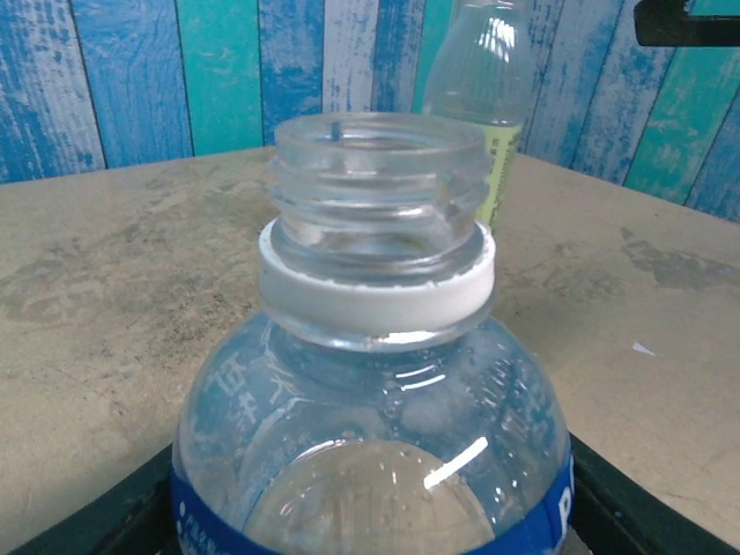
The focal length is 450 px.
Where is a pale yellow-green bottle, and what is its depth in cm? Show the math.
Pixel: (479, 81)
Edge pixels: (425, 93), (522, 118)
Size in the image = sqrt((522 - 425)^2 + (118 - 93)^2) = 100 px
True size: about 5.9 cm
Distance from the camera = focal length * true size / size in the image = 450 * 5.9 / 100 = 26.6 cm
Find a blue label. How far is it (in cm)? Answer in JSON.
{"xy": [204, 534], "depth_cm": 5.9}
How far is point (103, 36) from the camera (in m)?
0.422
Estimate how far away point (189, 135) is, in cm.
51.5
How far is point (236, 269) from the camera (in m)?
0.319
